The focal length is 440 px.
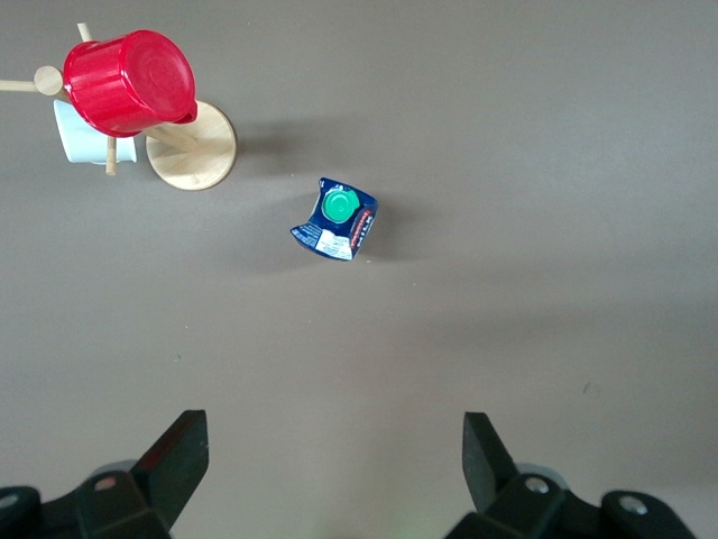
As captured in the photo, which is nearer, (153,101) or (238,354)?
(153,101)

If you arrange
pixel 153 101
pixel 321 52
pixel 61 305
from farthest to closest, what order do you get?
pixel 61 305 > pixel 321 52 > pixel 153 101

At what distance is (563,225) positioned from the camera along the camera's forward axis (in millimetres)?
631

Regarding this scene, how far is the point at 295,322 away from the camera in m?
0.649

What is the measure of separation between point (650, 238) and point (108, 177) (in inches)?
31.23

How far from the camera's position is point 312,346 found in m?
0.653

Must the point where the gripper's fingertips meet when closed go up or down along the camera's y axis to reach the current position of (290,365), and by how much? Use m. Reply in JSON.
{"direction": "down", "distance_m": 0.075}

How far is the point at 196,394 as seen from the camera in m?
0.662

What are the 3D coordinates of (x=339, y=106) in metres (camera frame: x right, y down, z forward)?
(-0.033, -0.236, 0.610)

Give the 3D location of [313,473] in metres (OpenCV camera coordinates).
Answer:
(-0.077, 0.312, 0.679)

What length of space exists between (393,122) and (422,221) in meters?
0.145

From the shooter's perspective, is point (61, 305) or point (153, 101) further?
point (61, 305)

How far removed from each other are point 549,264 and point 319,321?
35.0cm

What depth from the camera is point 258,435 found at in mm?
670

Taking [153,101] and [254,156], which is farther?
[254,156]

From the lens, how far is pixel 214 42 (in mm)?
598

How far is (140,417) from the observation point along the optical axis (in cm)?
66.7

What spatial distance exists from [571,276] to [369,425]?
376 millimetres

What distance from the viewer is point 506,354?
2.148 feet

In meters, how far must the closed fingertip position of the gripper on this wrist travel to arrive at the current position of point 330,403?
0.519

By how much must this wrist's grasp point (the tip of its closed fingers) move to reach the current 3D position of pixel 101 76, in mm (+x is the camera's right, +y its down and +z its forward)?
(-184, -209, 157)

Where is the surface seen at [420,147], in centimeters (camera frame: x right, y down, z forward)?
(8.2, -18.0, 61.7)

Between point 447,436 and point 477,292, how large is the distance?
22.9 centimetres

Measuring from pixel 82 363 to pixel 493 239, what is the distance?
0.644 meters

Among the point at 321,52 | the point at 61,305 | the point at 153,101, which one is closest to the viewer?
the point at 153,101

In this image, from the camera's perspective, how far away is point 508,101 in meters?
0.609

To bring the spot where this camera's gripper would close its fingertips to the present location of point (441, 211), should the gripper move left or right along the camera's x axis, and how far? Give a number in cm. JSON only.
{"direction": "right", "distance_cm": 12.4}
